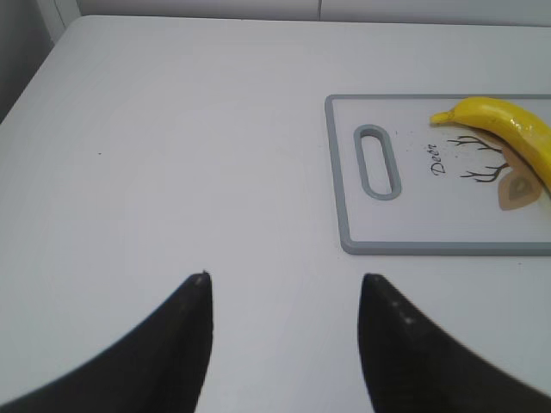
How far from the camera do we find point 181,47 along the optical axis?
0.614 meters

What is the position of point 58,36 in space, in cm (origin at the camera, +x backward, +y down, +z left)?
(-69.0, -25.5, 35.4)

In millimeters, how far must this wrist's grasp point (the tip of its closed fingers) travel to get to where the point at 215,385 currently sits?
234

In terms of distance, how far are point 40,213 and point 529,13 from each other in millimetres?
716

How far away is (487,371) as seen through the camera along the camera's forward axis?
0.073 metres

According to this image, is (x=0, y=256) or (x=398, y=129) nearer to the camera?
(x=0, y=256)

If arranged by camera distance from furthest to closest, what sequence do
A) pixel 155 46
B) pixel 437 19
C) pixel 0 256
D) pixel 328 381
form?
1. pixel 437 19
2. pixel 155 46
3. pixel 0 256
4. pixel 328 381

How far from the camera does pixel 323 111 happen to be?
523mm

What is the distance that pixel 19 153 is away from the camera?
1.562ft

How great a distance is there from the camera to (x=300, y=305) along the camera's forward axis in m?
0.361

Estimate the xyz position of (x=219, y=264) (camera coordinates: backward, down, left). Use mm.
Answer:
(-386, 65, 54)

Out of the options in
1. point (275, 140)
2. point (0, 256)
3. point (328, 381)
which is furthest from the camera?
point (275, 140)

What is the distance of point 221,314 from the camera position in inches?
13.98

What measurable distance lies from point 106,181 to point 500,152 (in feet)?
1.405

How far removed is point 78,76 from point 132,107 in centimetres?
10.7

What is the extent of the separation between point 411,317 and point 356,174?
1.202ft

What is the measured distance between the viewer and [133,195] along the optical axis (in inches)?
17.21

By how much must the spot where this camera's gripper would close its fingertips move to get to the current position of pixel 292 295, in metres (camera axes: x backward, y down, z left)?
(-0.246, 0.056, -0.010)

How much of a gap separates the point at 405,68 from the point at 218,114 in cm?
26.4

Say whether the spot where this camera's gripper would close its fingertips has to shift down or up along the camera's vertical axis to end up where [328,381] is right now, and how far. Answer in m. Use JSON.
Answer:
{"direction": "down", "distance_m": 0.110}

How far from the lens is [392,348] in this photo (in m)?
0.090

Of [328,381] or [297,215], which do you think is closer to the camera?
[328,381]

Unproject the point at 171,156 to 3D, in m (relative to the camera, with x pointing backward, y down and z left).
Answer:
(-0.473, -0.042, 0.119)

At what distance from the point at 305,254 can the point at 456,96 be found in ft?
0.992

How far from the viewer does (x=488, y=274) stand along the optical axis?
0.381m

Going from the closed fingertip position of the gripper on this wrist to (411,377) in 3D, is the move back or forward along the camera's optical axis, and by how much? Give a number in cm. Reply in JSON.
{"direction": "back", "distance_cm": 4.2}

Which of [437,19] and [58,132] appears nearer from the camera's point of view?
[58,132]
